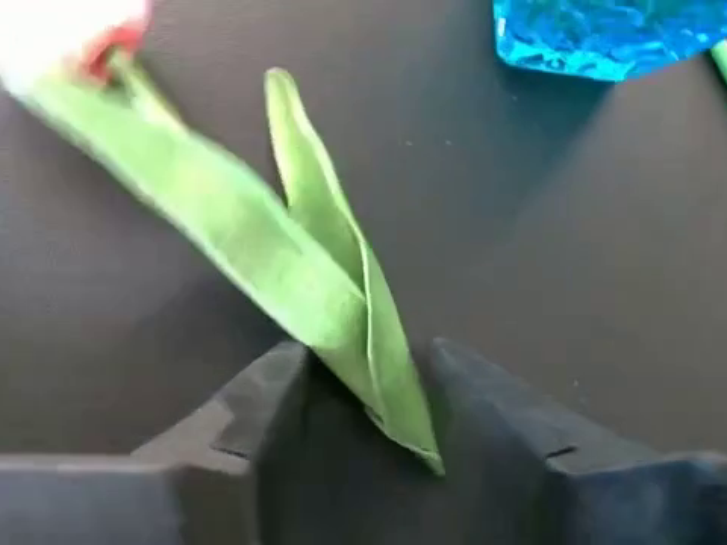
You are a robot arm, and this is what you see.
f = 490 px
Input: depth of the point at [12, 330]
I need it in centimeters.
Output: 8.7 centimeters.
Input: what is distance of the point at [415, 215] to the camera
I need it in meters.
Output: 0.113 meters.
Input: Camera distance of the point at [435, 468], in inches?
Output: 4.0 inches.
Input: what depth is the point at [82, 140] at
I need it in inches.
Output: 3.6 inches.
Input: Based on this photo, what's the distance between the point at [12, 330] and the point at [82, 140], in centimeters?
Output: 3.9 centimeters.
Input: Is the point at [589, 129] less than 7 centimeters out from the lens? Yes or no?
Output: No.
